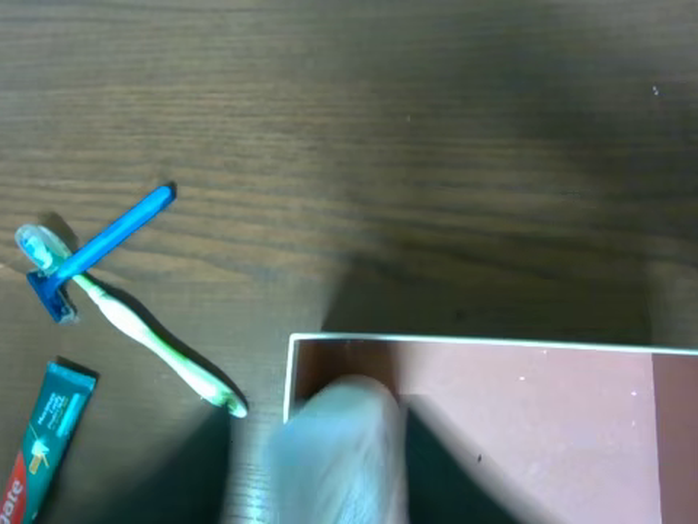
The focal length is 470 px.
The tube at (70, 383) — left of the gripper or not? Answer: Yes
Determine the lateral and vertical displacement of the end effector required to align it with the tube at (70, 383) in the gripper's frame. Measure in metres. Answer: Left: 0.157 m / down: 0.127 m
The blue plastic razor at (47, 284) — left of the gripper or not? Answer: Yes
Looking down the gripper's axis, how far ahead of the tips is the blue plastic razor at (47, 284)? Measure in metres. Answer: 0.200 m
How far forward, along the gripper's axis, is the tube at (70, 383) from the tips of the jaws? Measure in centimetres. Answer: 16.9 cm
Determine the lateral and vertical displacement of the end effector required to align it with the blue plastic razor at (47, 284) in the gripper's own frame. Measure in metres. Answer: Left: 0.175 m / down: 0.071 m
